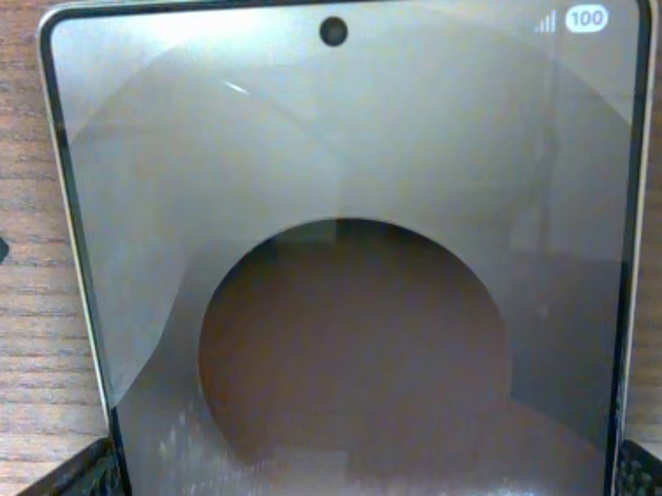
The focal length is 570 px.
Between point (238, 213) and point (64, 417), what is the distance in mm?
49

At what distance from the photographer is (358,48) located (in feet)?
0.248

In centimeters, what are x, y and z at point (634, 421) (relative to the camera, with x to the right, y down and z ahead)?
(5.0, 2.8, 8.8)

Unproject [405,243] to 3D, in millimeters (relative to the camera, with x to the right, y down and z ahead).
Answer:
(11, -1, 82)

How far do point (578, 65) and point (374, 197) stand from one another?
32 mm

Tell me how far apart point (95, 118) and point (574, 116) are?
66 mm

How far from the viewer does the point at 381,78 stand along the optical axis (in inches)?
3.00

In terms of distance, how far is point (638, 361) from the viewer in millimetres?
86

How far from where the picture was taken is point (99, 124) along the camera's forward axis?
83mm

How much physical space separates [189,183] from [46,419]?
0.051 m

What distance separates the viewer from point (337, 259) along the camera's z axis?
0.084m

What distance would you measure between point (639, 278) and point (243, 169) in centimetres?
6.1

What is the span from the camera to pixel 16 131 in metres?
0.089

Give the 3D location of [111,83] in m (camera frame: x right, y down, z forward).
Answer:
(-0.030, -0.022, 0.081)

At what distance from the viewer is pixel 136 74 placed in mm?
80

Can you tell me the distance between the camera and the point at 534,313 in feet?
0.271

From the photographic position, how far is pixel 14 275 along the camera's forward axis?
0.309 ft
